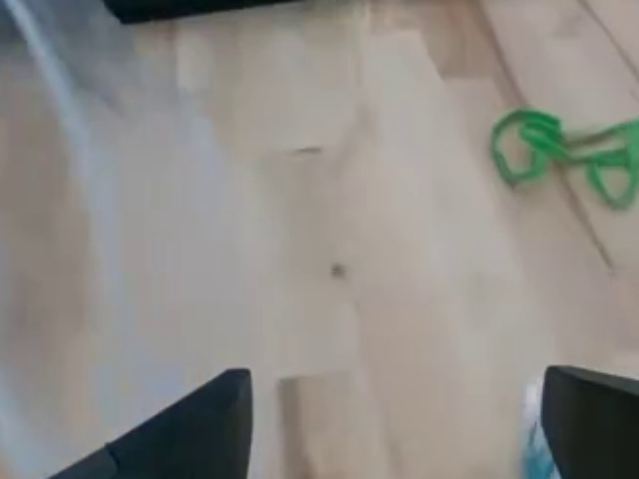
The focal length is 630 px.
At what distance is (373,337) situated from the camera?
11.84 inches

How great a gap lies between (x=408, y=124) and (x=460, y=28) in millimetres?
117

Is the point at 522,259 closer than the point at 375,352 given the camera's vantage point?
No

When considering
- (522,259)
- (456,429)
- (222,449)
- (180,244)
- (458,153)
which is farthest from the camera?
(458,153)

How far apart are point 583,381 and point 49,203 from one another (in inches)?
13.92

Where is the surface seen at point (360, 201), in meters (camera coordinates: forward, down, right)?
(0.360, -0.021, 0.023)

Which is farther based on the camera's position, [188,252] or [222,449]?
[188,252]

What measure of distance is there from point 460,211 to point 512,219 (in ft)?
0.094

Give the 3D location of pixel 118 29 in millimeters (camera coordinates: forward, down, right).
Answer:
(496, -160, -154)

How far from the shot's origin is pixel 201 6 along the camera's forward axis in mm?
503

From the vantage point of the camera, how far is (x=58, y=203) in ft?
1.242

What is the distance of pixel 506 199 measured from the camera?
1.158 ft

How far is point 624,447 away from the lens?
7.7 cm

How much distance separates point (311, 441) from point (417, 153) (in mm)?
192

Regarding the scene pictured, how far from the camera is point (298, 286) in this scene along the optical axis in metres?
0.324

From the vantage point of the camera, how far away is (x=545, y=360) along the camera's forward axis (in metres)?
0.285

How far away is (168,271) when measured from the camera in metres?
0.338

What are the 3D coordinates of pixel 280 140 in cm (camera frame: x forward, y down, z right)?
(40.1, -6.2, -2.4)

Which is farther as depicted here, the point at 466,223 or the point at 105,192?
the point at 105,192

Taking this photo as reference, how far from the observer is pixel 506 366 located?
0.285 m

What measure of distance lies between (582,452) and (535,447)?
18.6cm

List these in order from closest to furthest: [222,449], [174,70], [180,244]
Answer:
[222,449], [180,244], [174,70]

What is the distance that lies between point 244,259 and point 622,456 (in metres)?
0.275
